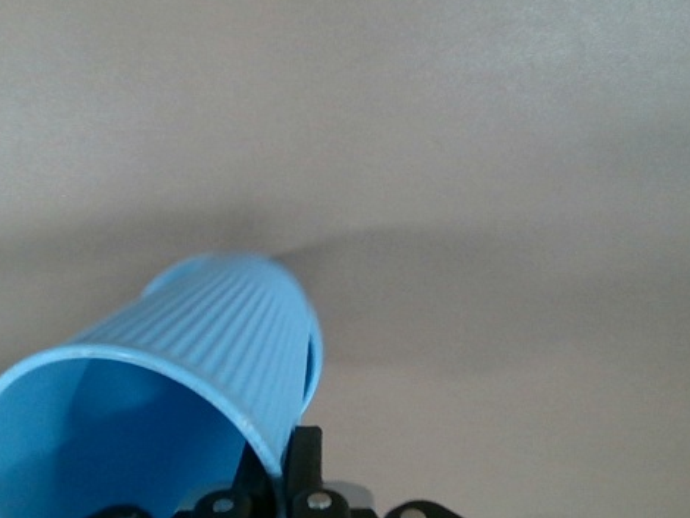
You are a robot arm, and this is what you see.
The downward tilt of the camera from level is 76 degrees.
